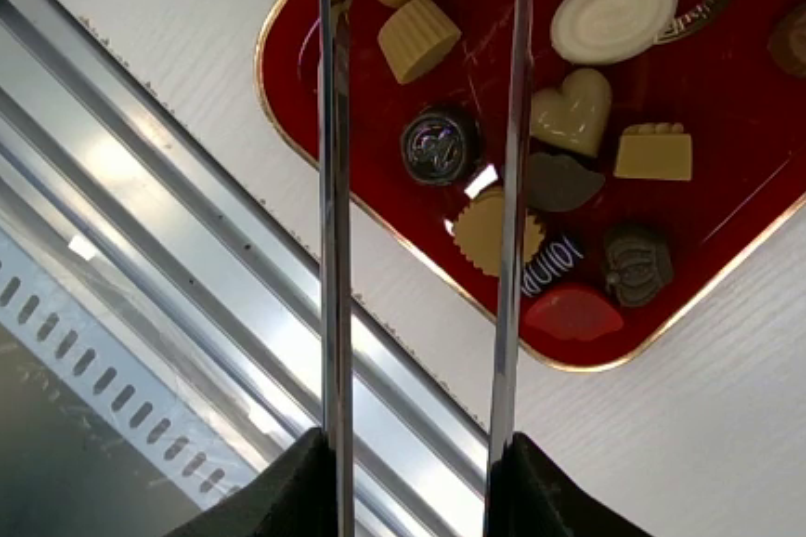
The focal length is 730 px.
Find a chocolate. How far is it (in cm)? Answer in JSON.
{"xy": [441, 142], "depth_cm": 24.3}
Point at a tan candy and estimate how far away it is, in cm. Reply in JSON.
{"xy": [416, 36], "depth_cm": 22.9}
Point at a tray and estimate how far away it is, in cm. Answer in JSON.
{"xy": [775, 134], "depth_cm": 23.3}
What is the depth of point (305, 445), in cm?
12.8
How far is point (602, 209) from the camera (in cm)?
25.2
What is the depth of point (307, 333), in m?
0.297
